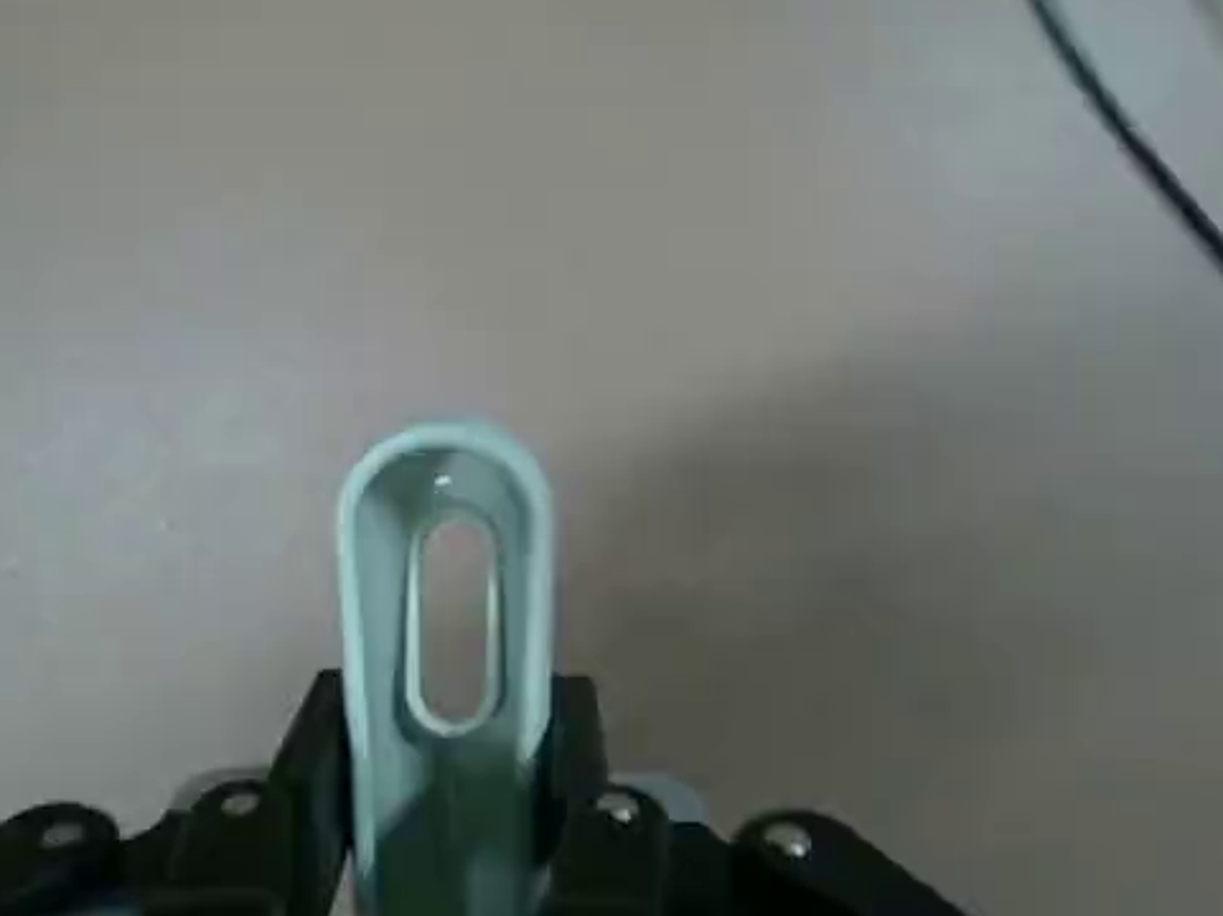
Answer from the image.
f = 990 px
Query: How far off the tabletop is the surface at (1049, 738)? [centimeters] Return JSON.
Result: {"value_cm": 0.0}
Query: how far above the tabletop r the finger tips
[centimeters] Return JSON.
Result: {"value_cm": 18.7}
